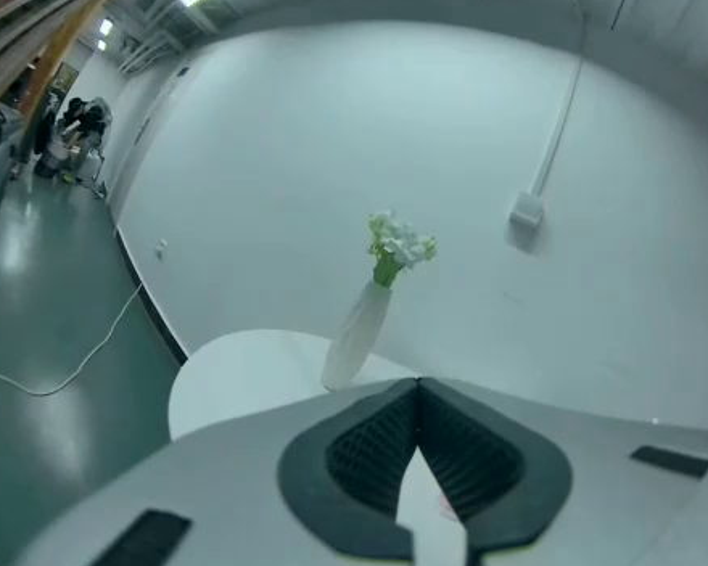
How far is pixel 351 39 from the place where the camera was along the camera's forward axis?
97.4cm

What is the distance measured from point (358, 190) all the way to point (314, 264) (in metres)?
0.309

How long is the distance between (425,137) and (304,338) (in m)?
0.763

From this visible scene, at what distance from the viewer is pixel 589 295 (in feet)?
1.628

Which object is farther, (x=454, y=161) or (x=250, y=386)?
(x=454, y=161)

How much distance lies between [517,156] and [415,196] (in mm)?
373

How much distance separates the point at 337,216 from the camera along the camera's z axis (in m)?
0.871

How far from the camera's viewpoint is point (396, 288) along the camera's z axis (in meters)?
0.752

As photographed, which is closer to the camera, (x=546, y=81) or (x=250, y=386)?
(x=250, y=386)

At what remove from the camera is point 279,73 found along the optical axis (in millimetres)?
1165

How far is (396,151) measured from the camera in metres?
0.793

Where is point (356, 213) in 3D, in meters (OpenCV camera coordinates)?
(0.004, -0.245, 0.838)

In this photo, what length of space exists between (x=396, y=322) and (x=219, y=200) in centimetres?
108.8

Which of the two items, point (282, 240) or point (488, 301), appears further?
point (282, 240)

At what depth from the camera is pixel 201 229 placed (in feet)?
4.033

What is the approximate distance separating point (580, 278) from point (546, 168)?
37.7 centimetres

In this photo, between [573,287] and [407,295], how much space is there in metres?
0.508

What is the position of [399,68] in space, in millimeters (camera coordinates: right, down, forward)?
(152, -944, 826)

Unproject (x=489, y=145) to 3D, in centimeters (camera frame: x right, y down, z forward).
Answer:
(43.9, -46.6, 64.9)

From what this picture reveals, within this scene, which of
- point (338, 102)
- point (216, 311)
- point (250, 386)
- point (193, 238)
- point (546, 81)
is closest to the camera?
point (250, 386)

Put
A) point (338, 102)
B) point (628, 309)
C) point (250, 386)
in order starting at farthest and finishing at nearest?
point (338, 102)
point (628, 309)
point (250, 386)

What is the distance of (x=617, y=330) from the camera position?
0.449 m

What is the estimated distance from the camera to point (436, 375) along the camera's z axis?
67.8 centimetres
